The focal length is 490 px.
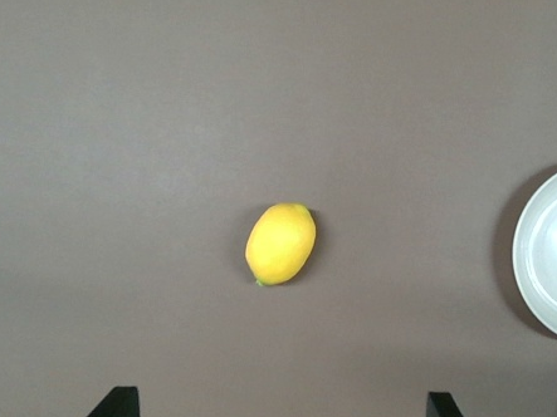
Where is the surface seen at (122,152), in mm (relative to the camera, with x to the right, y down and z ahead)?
(-168, -60, 545)

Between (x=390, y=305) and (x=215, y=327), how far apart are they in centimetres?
19.1

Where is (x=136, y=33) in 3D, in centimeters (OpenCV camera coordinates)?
(-15.3, -18.9, 54.7)

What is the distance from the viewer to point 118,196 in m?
0.544

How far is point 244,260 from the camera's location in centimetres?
53.0

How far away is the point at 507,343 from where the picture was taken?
504 millimetres

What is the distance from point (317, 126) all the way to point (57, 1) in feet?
1.031

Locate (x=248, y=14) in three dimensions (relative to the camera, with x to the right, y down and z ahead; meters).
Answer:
(-0.032, -0.209, 0.538)

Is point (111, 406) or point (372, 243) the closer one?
point (111, 406)

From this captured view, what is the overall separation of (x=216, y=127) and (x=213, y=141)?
0.051 ft

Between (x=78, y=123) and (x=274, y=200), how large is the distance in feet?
0.754

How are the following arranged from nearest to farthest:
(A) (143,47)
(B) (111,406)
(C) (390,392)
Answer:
(B) (111,406), (C) (390,392), (A) (143,47)

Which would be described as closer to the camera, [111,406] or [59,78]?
[111,406]

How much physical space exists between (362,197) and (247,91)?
0.170 meters

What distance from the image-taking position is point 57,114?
1.812 feet

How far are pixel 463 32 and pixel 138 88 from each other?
0.355 m

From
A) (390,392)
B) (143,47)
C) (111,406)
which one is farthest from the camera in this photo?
(143,47)

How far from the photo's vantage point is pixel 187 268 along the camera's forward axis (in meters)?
0.536

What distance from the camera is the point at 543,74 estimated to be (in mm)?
508

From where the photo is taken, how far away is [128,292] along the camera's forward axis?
54.0 centimetres

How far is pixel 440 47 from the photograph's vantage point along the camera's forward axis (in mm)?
519

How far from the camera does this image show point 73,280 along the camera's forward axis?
546mm

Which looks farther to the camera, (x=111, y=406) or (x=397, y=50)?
(x=397, y=50)
